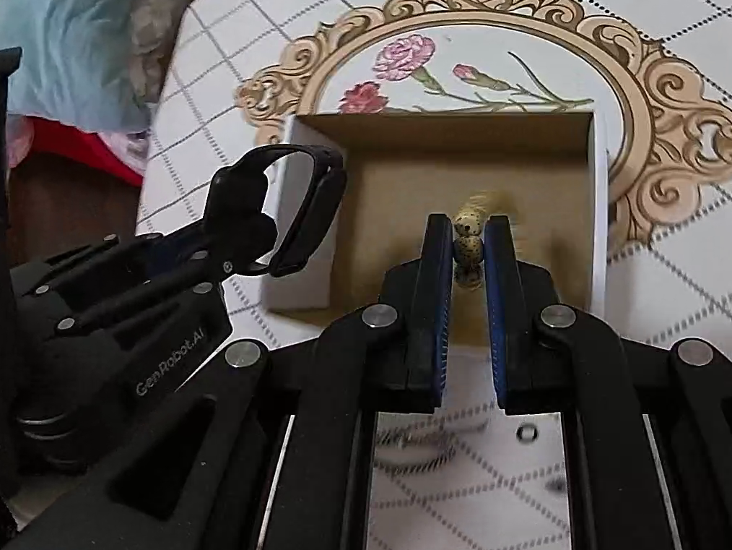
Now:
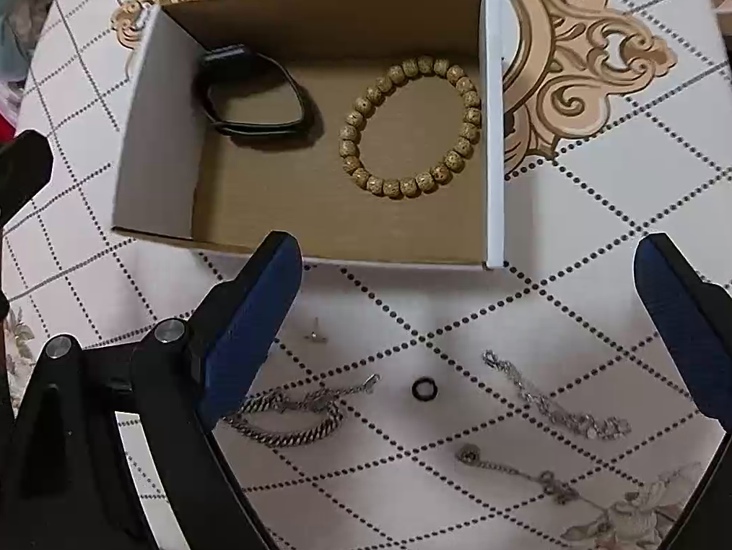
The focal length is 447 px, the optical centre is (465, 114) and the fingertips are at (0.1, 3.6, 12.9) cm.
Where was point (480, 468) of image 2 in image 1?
[564, 497]
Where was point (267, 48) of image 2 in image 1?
[398, 149]
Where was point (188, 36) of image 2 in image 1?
[326, 139]
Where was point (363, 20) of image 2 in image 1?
[487, 136]
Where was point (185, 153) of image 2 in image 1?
[323, 234]
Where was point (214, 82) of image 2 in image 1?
[348, 173]
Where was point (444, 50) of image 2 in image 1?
[556, 153]
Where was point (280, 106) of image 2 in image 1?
[410, 199]
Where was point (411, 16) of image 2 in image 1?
[528, 133]
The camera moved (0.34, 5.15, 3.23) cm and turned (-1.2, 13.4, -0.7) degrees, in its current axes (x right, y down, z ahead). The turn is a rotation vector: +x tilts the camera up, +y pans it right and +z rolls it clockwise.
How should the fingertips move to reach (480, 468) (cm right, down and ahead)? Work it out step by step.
Match in image 1: (564, 497)
Lens distortion: too large to triangulate
Estimated depth ≈ 18.1 cm
Right of the camera ≈ 0.8 cm
Down from the camera ≈ 18.6 cm
From the fingertips = (right, down, depth) - fingertips = (0.8, 18.6, 18.1) - (0.1, 3.6, 12.9) = (0.7, 15.0, 5.2) cm
Between the fingers? no
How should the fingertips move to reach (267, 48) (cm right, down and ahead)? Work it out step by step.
Match in image 1: (398, 149)
Lens distortion: significant, but it mostly cancels in the depth
With the camera's turn undone = (398, 149) rotated by (1.2, -13.4, 0.7) degrees = (285, 140)
Shift in y = 140 - 48 = 92 px
Pixels from centre = 140 - 114 = 26 px
Depth = (focal length · move down - pixels from centre · move ahead) / shift = (447 · 5.15 - 26 · 3.23) / 92 = (2302.05 - 83.98) / 92 = 2218.07 / 92 = 24.1 cm
Right of the camera ≈ -11.6 cm
Down from the camera ≈ -3.9 cm
From the fingertips = (right, down, depth) - fingertips = (-11.6, -3.9, 24.1) - (0.1, 3.6, 12.9) = (-11.7, -7.5, 11.2) cm
Between the fingers? no
